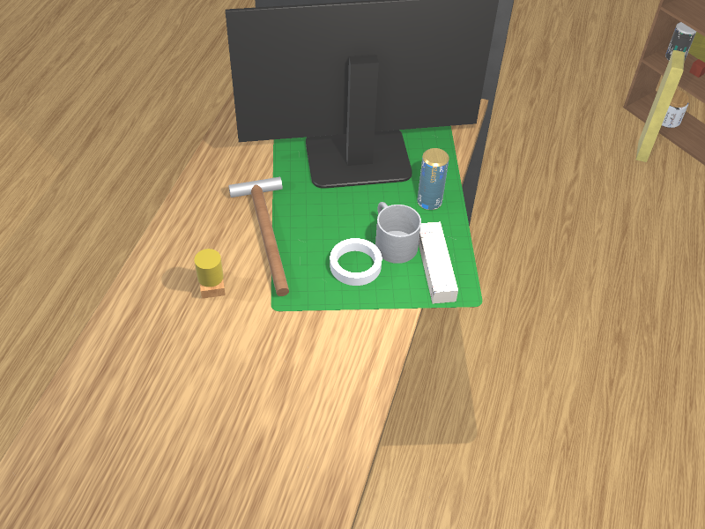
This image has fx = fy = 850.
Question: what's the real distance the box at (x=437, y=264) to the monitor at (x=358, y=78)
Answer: Roughly 0.40 m

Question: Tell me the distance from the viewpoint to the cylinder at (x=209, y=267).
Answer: Roughly 1.58 m

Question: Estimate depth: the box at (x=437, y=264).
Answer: Roughly 1.65 m

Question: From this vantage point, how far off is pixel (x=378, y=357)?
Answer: Roughly 1.56 m

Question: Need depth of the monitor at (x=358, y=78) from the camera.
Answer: Roughly 1.68 m

